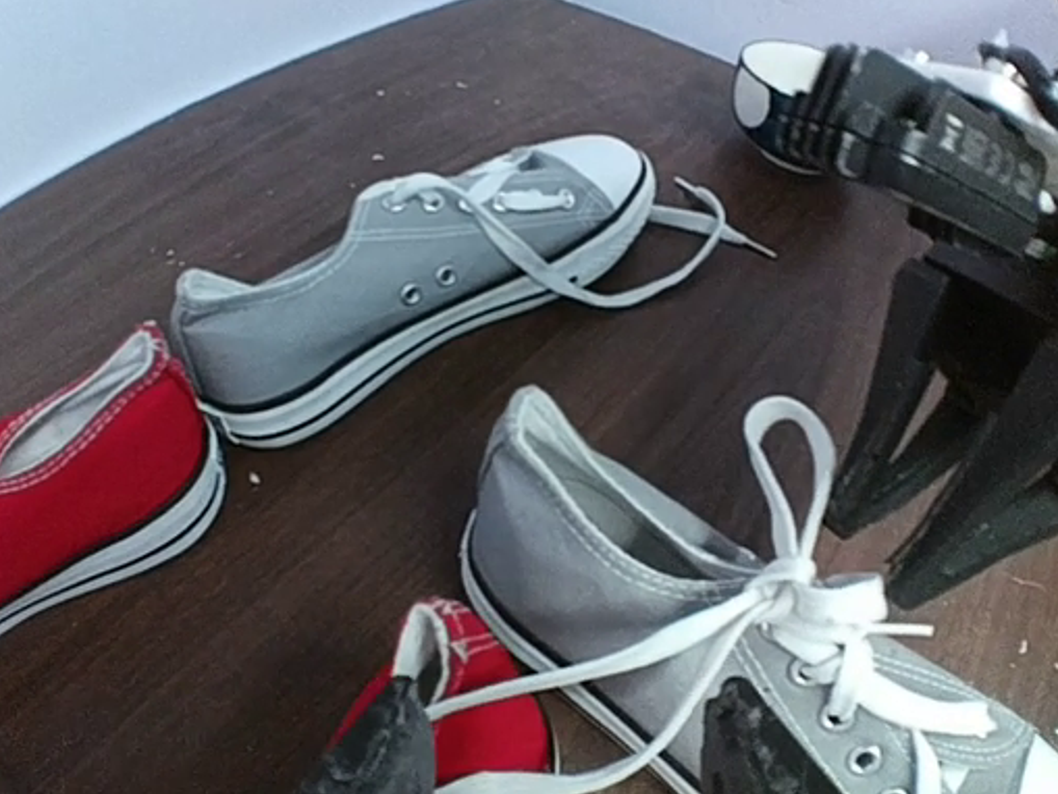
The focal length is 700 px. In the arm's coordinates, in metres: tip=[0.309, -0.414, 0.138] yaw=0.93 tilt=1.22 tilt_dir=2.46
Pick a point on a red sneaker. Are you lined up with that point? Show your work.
Red sneaker: at (107, 472)
Going straight down, the gripper lands at: (536, 789)
Error right in the picture ~ -0.137 m
Error up in the picture ~ 0.075 m
Picture right, in the arm's axes = (cos(yaw), sin(yaw)) = (cos(0.93), sin(0.93)) = (0.598, 0.802)
Picture up, in the arm's axes = (-sin(yaw), cos(yaw)) = (-0.802, 0.598)
Move = error right * picture right + error up * picture up = -0.137 * (0.598, 0.802) + 0.075 * (-0.802, 0.598) = (-0.142, -0.065) m
Goal = tip + move = (0.309, -0.414) + (-0.142, -0.065) = (0.167, -0.479) m
Distance to move = sqrt((-0.142)**2 + (-0.065)**2) = 0.156 m
Lined up (within 0.02 m)? 0.156 >= 0.02, so no
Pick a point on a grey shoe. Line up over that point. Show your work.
Grey shoe: at (439, 256)
Going straight down, the gripper lands at: (536, 789)
Error right in the picture ~ -0.044 m
Error up in the picture ~ 0.189 m
Picture right, in the arm's axes = (cos(yaw), sin(yaw)) = (cos(0.93), sin(0.93)) = (0.598, 0.802)
Picture up, in the arm's axes = (-sin(yaw), cos(yaw)) = (-0.802, 0.598)
Move = error right * picture right + error up * picture up = -0.044 * (0.598, 0.802) + 0.189 * (-0.802, 0.598) = (-0.178, 0.078) m
Goal = tip + move = (0.309, -0.414) + (-0.178, 0.078) = (0.131, -0.336) m
Distance to move = sqrt((-0.178)**2 + 0.078**2) = 0.194 m
Lined up to begin with (within 0.02 m)? 0.194 >= 0.02, so no
